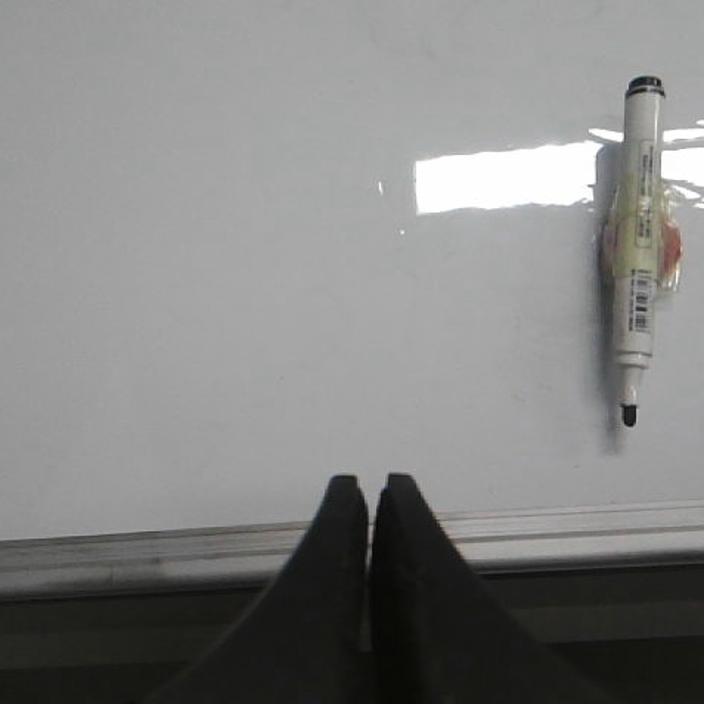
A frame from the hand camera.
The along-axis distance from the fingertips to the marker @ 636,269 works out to 6.3 in.
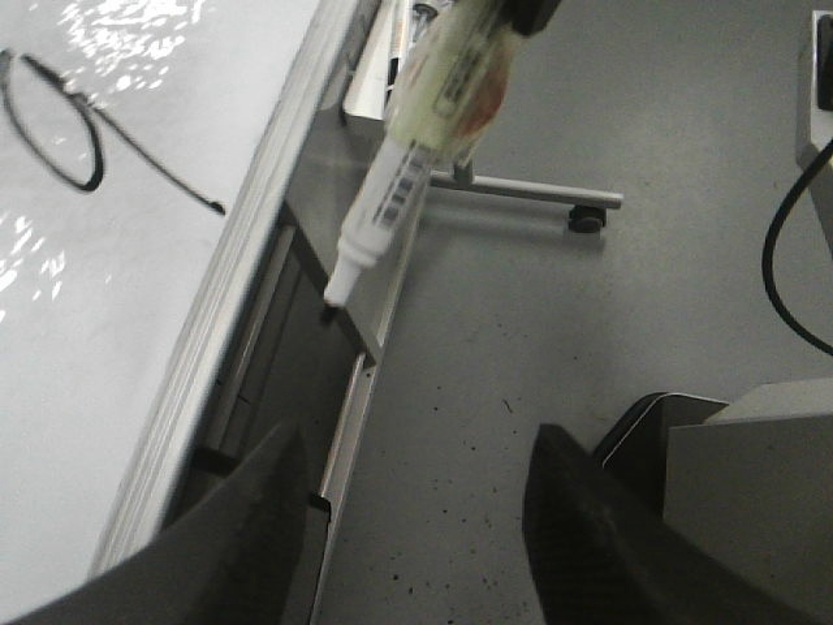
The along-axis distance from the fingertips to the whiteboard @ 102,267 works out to 5.7 in.
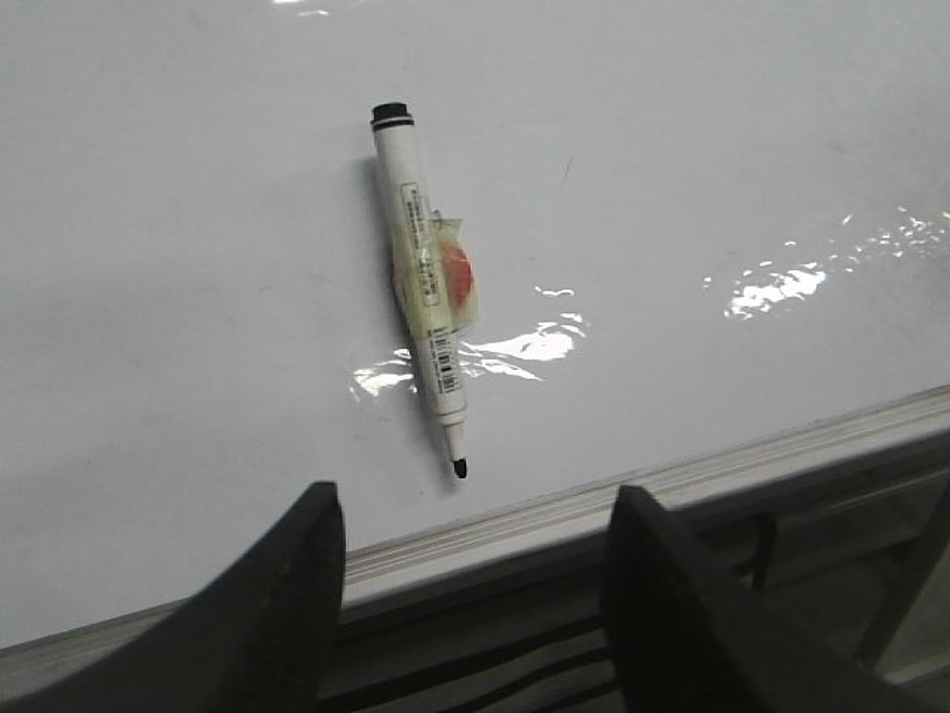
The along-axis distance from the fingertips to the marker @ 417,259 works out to 6.2 in.
